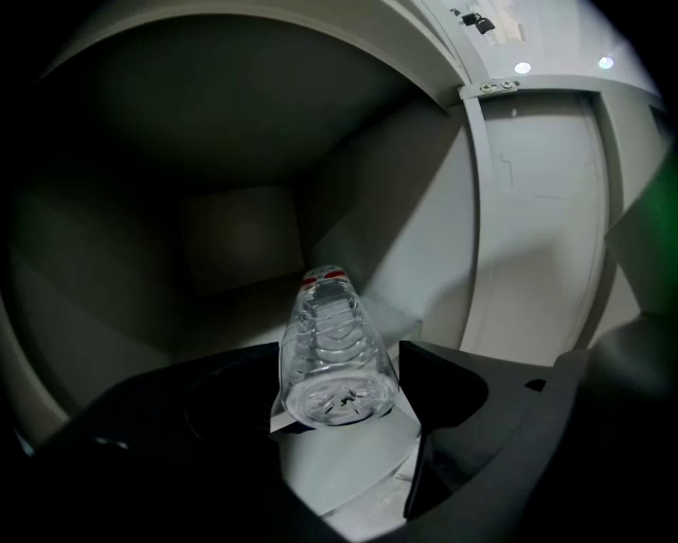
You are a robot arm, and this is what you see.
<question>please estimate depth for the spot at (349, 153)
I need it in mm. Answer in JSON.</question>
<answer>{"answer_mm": 192}</answer>
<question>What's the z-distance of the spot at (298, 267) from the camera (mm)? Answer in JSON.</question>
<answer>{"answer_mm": 445}</answer>
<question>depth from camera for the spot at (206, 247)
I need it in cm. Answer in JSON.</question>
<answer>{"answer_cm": 31.6}</answer>
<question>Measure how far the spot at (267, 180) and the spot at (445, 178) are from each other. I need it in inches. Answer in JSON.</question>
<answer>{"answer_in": 13.4}</answer>
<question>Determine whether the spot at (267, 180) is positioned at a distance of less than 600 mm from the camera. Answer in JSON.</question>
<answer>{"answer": true}</answer>
